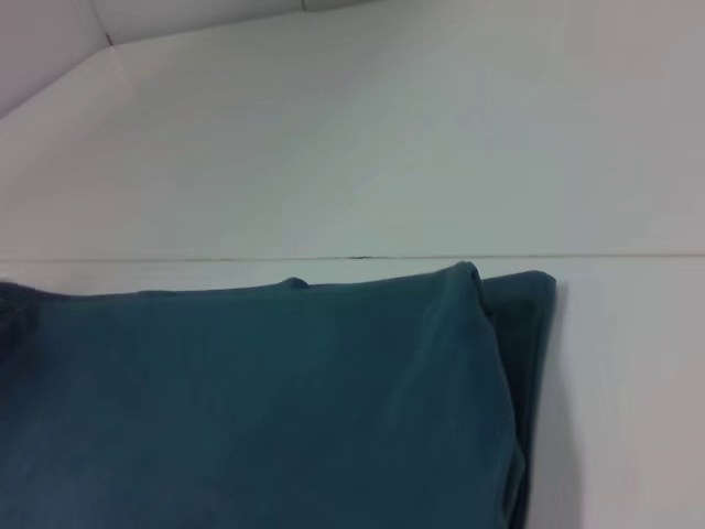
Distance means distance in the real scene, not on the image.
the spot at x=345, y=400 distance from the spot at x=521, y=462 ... 0.100 metres
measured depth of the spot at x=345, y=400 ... 0.348 metres
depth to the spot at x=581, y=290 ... 0.370 metres
